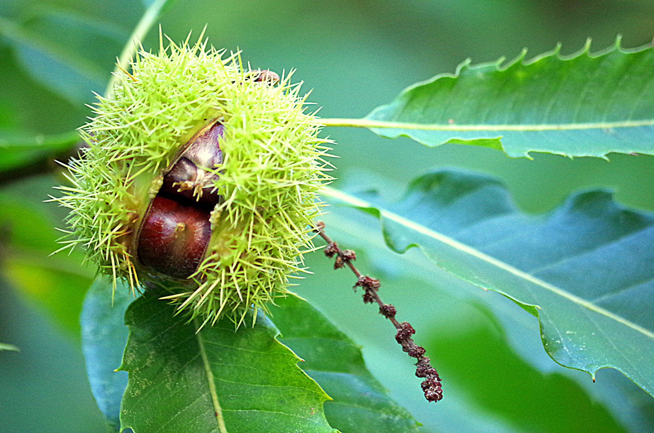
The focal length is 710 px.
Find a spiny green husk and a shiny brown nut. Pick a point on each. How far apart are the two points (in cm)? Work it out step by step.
Spiny green husk: pixel (245, 177), depth ≈ 15.6 cm
Shiny brown nut: pixel (173, 237), depth ≈ 16.1 cm
Difference in the image plane ≈ 2.2 cm
Depth difference = 16.1 - 15.6 = 0.5 cm
Total distance = √(difference in the image plane² + depth difference²) = √(2.2² + 0.5²) = 2.3 cm
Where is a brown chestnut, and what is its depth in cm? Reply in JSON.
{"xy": [195, 170], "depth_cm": 16.3}
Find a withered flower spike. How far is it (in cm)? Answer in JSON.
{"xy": [389, 314], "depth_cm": 17.3}
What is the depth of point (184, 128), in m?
0.163
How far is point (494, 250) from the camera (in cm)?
22.8
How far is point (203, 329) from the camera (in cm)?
17.7
